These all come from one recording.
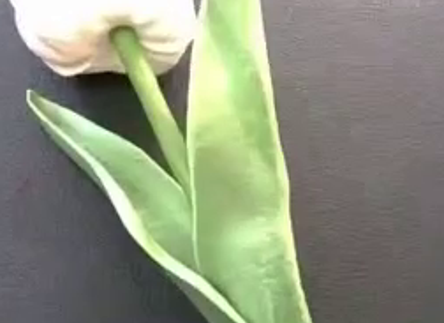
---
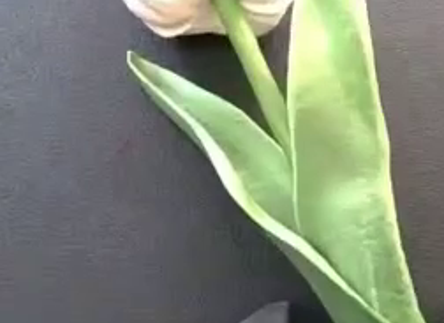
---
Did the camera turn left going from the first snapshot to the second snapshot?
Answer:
yes
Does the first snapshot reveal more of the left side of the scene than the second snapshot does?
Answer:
no
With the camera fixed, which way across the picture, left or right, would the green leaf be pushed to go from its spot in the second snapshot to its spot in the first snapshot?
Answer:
left
